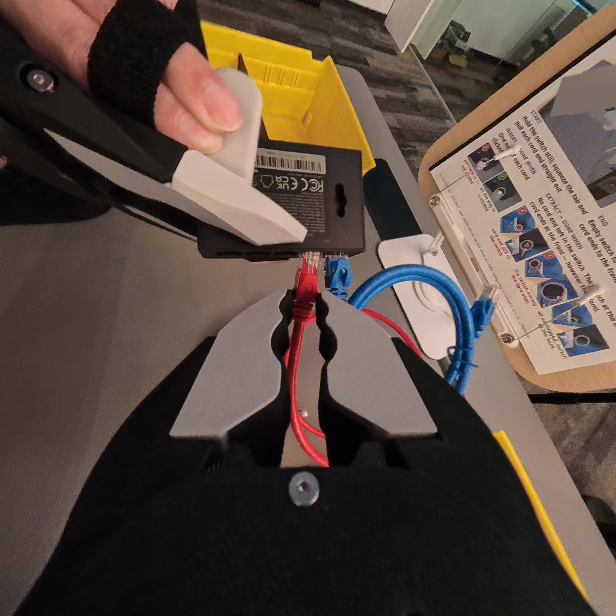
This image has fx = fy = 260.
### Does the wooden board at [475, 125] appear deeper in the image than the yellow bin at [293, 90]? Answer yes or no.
No.

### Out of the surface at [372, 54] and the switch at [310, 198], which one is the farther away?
The surface at [372, 54].

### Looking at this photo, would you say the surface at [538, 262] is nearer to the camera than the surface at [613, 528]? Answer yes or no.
Yes.

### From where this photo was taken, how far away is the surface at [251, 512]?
4.7cm.

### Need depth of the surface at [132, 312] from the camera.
29.2cm.

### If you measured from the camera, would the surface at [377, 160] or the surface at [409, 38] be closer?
The surface at [377, 160].

